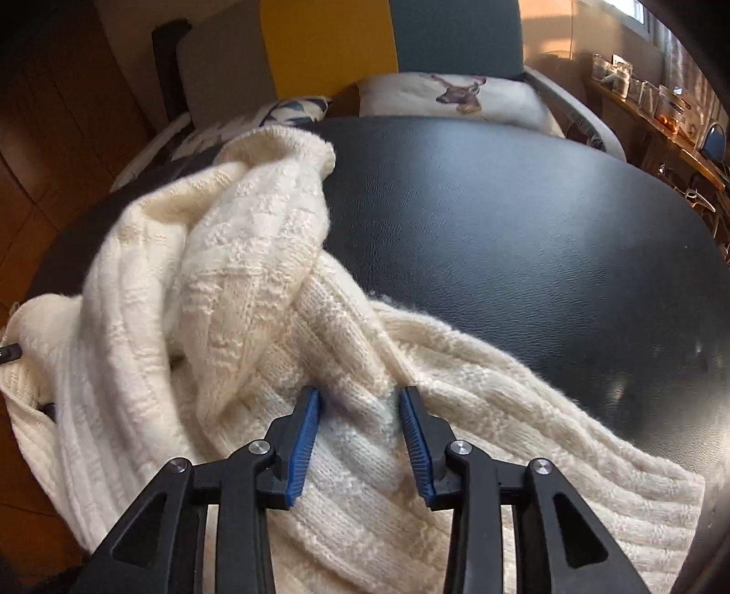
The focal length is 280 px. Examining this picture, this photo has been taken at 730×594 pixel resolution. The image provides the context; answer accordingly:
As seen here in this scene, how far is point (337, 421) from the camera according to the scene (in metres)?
0.120

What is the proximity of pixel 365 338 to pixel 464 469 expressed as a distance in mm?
72

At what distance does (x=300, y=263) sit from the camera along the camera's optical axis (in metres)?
0.131

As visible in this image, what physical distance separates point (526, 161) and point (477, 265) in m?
0.172

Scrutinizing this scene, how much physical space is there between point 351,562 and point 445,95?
73.5cm

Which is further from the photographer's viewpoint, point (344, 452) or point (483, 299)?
point (483, 299)

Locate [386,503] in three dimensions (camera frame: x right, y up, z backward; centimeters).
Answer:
(1.1, -7.8, -10.1)

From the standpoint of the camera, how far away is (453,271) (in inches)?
7.09

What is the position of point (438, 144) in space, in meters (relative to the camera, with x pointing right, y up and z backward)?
(0.087, 0.194, -0.258)

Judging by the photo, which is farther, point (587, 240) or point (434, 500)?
point (587, 240)

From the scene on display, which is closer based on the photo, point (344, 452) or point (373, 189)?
point (344, 452)

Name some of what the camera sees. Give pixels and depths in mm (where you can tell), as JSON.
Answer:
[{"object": "cluttered shelf", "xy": [657, 109]}, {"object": "black leather table", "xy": [524, 228], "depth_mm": 189}, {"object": "cream knitted sweater", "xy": [256, 292], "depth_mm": 123}]

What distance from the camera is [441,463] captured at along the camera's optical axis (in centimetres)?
7.7

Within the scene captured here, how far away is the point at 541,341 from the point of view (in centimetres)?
14.8

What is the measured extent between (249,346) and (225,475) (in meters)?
0.067

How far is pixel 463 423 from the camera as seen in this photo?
116mm

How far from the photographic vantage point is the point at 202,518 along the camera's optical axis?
0.060 m

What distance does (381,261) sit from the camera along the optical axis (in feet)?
0.635
